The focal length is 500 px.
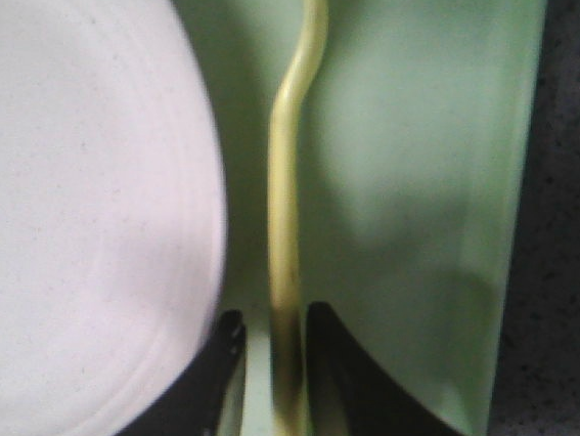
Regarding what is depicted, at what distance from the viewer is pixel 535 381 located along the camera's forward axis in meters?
0.132

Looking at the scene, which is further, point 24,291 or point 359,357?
point 24,291

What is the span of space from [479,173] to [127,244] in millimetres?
96

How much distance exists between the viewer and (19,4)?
0.141m

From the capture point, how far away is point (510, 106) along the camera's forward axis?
0.382ft

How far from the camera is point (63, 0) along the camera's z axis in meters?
0.138

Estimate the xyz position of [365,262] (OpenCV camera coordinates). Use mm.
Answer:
(20, 12, 133)

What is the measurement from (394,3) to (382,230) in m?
0.057

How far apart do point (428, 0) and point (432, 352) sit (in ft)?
0.289

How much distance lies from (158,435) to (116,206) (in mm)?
88

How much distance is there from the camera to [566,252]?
0.127 metres

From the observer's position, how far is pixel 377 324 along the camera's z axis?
0.135m

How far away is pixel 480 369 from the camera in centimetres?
12.9

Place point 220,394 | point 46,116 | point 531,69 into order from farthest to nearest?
point 46,116 → point 531,69 → point 220,394

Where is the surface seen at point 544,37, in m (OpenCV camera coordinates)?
(0.061, -0.043, 0.123)

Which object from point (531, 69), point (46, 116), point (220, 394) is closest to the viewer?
point (220, 394)

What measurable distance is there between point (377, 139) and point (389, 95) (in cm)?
1.1

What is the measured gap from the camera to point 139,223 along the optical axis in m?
0.142

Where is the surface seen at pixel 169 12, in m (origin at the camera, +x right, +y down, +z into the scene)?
(-0.030, -0.051, 0.125)

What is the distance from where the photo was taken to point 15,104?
145 mm

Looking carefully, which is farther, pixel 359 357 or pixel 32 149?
pixel 32 149

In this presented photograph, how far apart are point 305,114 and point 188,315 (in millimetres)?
61
